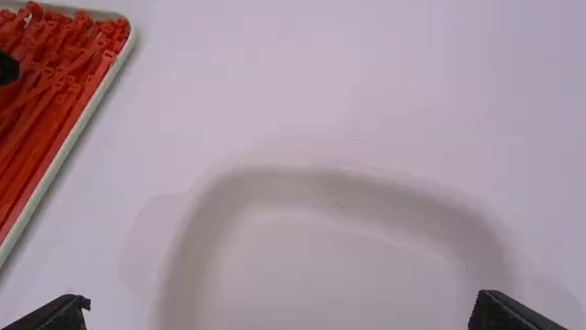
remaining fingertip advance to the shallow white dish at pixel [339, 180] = 152 millimetres
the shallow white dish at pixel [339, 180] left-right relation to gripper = right
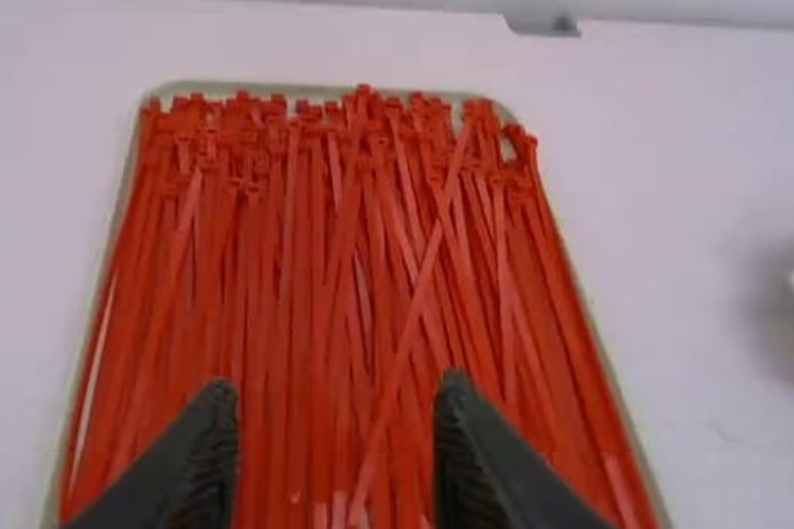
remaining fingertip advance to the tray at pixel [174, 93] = 333 millimetres
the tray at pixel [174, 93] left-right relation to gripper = left
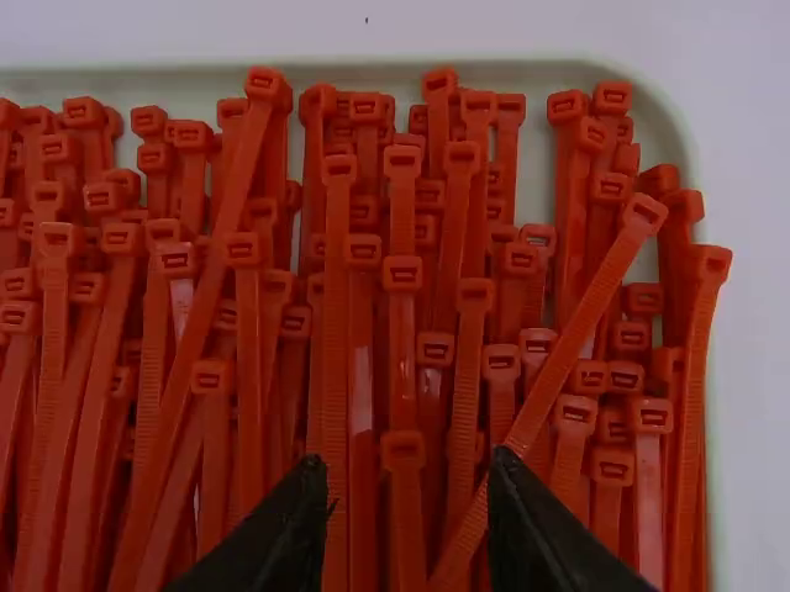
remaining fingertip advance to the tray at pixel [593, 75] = 76 millimetres
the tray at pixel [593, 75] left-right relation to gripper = right
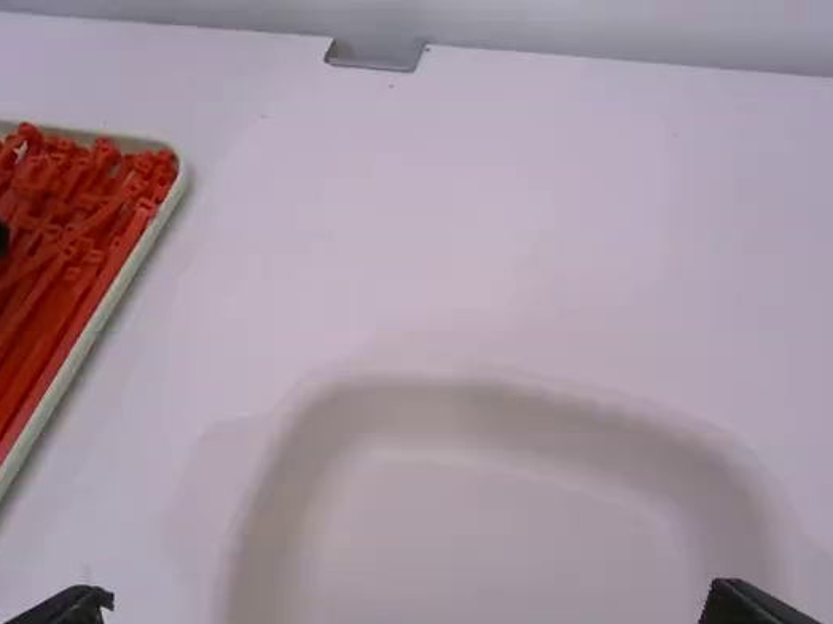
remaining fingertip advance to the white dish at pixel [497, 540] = 130 millimetres
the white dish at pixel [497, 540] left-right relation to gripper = right
